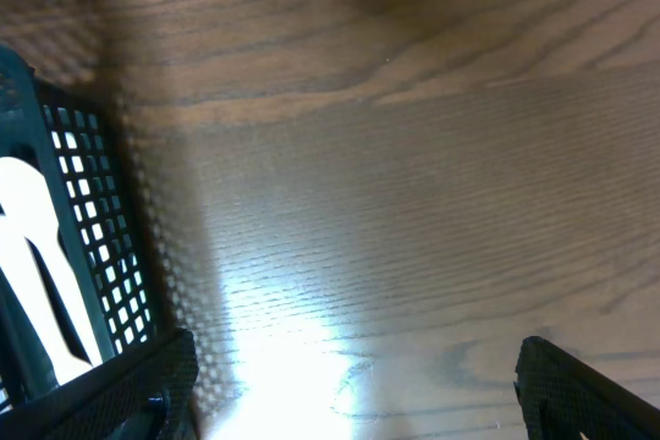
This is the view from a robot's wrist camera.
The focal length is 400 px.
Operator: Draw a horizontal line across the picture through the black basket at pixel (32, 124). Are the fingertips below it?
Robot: yes
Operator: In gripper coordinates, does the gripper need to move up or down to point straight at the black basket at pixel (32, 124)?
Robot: up
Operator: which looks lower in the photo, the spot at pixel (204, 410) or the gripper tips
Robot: the spot at pixel (204, 410)
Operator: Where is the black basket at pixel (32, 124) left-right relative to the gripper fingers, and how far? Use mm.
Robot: 142 mm to the left
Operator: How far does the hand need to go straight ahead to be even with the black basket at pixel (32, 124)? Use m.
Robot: 0.10 m
